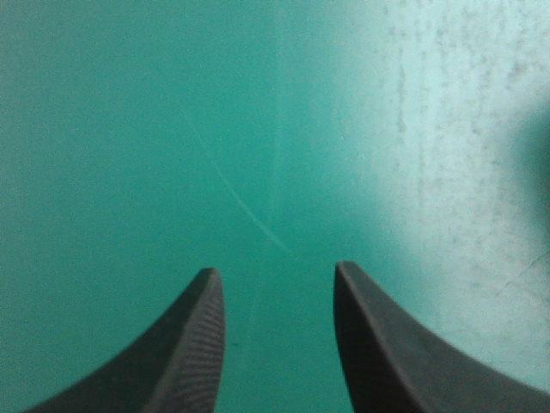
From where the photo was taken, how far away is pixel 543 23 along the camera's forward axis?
0.218m

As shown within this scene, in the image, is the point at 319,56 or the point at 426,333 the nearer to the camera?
the point at 426,333

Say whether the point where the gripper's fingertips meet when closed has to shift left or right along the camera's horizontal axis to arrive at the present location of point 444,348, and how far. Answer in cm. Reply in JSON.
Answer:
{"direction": "right", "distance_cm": 2.9}

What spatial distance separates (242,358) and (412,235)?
120 mm

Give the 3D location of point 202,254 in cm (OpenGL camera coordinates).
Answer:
(-4.2, -4.2, -25.8)

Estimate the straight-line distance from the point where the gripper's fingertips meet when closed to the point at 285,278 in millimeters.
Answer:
127

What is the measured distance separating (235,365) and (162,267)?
0.239 feet

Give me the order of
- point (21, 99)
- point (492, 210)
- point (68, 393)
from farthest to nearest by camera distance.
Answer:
point (21, 99) > point (492, 210) > point (68, 393)

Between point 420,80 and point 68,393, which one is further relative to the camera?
point 420,80

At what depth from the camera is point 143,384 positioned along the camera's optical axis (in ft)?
0.221

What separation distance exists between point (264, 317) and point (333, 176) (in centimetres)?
9.0

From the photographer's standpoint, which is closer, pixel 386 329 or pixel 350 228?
pixel 386 329

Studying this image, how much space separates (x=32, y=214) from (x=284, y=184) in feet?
0.568

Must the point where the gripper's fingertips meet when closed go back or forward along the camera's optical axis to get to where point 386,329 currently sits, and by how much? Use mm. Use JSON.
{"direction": "back", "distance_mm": 38}

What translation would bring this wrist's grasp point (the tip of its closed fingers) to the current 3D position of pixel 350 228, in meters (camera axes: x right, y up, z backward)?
(0.042, 0.007, -0.117)

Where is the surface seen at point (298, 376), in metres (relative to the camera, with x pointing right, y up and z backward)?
(0.015, -0.107, -0.240)

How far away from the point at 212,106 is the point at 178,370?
0.206 metres

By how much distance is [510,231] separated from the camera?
217 millimetres

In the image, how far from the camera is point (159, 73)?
271mm

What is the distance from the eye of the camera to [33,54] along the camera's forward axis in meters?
0.293

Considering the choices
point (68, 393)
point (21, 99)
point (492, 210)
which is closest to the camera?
point (68, 393)

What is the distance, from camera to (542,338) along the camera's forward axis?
21.1 cm

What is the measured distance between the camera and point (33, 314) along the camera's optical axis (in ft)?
0.925

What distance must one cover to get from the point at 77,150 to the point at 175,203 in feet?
0.256

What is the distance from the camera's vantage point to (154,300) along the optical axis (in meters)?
0.263

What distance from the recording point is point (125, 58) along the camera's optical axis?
27.7 centimetres

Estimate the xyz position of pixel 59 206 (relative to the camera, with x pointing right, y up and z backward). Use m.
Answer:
(-0.140, -0.014, -0.282)
